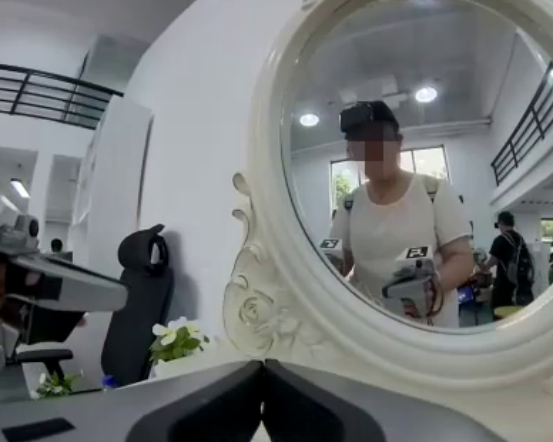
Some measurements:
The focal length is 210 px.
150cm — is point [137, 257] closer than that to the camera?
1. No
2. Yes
2
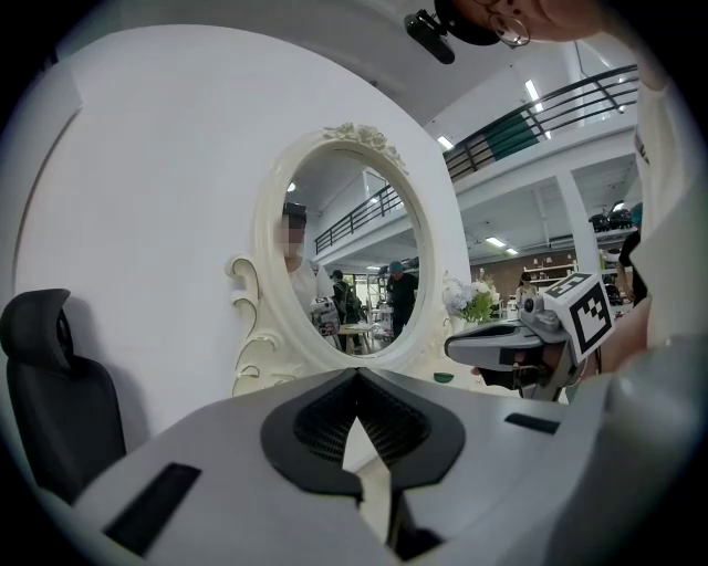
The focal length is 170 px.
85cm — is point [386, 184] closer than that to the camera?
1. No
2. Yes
2
